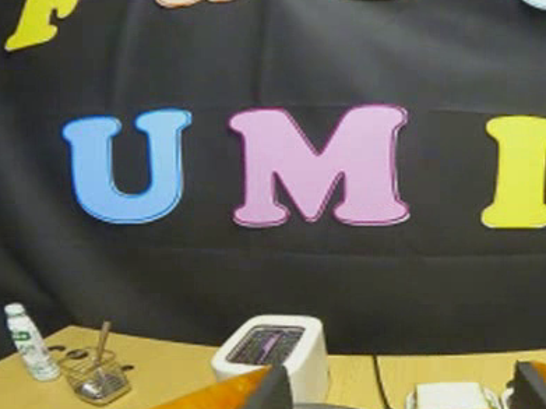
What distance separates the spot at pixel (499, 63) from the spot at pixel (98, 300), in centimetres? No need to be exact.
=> 113
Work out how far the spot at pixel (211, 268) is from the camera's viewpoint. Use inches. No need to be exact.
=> 36
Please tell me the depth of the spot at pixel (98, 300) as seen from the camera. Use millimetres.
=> 1014
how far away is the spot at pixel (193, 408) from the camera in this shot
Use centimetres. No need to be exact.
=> 11
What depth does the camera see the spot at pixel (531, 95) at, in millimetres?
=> 703
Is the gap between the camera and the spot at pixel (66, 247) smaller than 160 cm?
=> yes
